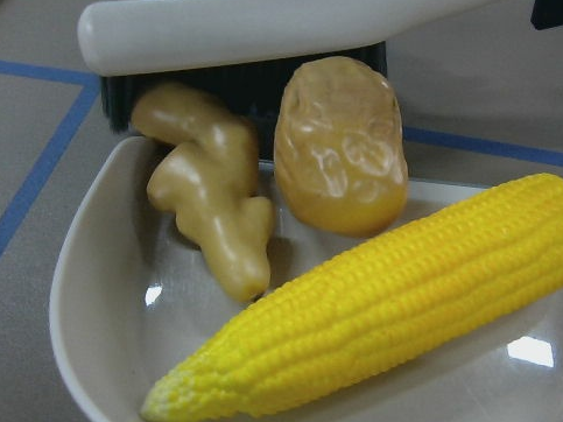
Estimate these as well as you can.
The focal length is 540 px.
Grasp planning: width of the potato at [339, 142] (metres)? Something like 0.050 metres.
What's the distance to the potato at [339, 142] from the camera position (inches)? Close to 8.0 inches.
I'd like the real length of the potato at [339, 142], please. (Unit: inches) Best guess, 2.8 inches.
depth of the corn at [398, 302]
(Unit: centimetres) That's 18.7 centimetres.
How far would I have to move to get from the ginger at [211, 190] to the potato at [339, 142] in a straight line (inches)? About 2.2 inches, straight-line.
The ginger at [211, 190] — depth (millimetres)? Approximately 218 millimetres.
